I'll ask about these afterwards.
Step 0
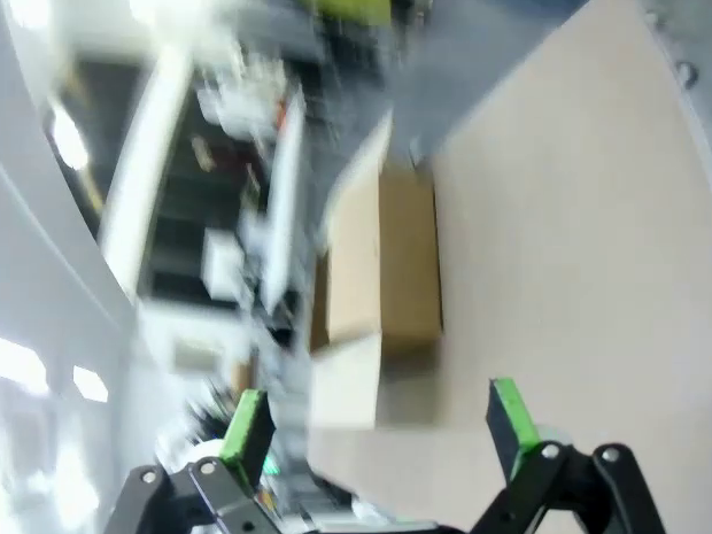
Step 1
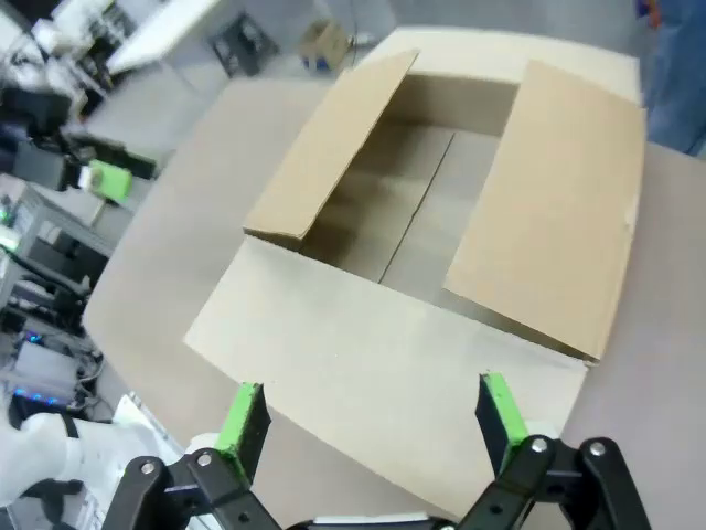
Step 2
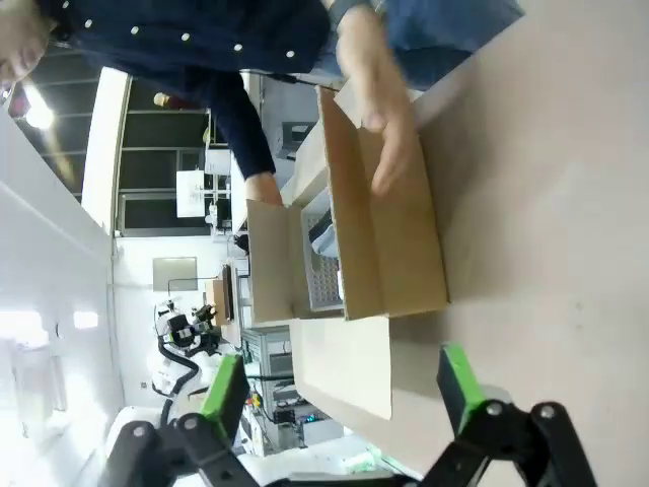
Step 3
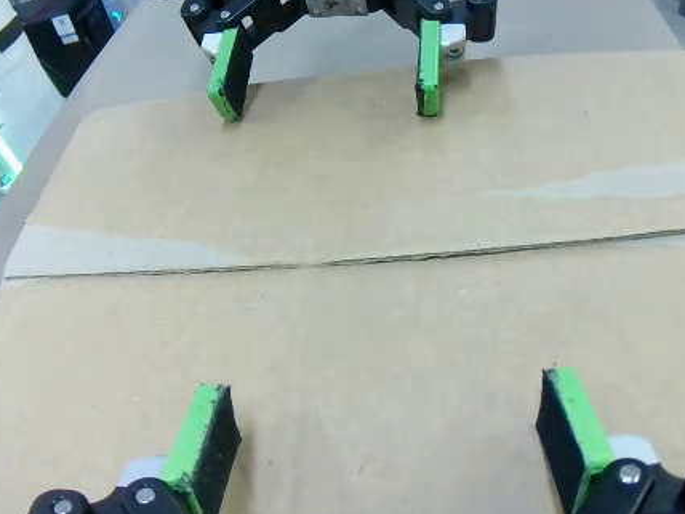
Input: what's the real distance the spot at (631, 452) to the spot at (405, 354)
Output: Roughly 0.08 metres.
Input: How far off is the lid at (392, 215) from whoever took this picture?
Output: Roughly 0.21 metres.
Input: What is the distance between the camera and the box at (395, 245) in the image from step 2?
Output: Roughly 0.42 metres.
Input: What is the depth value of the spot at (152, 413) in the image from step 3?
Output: Roughly 0.17 metres.
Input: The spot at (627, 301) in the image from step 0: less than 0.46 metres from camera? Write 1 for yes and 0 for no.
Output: 1
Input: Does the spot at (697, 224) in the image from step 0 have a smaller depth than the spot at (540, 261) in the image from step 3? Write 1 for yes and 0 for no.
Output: 0
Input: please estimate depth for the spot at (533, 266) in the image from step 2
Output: Roughly 0.32 metres.
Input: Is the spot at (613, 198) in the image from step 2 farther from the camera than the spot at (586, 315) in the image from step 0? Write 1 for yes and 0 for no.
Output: 0
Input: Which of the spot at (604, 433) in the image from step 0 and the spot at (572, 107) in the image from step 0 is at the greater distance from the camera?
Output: The spot at (572, 107) in the image from step 0.
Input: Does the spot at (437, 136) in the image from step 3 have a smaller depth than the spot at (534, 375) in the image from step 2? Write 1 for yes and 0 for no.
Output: 1
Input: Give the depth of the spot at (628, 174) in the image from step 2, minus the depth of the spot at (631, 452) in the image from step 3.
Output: 0.11 metres.
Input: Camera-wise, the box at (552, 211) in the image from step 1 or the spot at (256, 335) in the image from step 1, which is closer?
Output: The box at (552, 211) in the image from step 1.
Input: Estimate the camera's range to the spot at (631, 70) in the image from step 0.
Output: Roughly 0.34 metres.
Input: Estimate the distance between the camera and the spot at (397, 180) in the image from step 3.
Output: Roughly 0.22 metres.
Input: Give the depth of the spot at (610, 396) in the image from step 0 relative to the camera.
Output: Roughly 0.33 metres.
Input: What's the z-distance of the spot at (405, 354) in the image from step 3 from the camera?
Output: Roughly 0.17 metres.
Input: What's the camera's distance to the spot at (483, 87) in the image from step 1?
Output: Roughly 0.40 metres.
